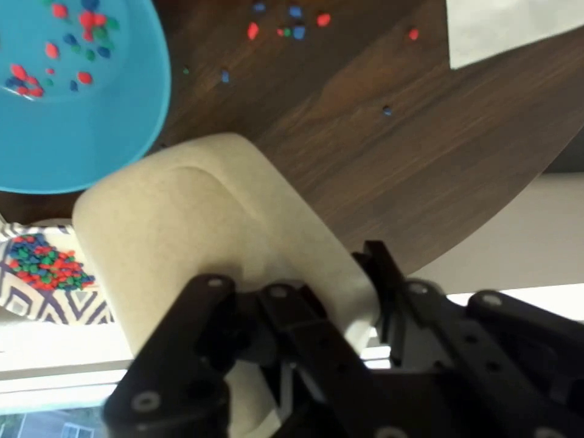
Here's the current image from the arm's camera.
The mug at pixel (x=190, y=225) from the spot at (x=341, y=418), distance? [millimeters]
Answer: About 96 mm, straight-line.
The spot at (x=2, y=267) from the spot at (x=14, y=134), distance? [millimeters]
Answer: About 164 mm, straight-line.
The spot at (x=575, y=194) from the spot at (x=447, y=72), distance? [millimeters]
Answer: About 944 mm, straight-line.
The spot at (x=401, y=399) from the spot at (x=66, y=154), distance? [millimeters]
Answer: About 288 mm, straight-line.
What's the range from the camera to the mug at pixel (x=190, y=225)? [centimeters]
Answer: 15.3 cm from the camera.
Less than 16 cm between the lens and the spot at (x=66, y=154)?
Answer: no
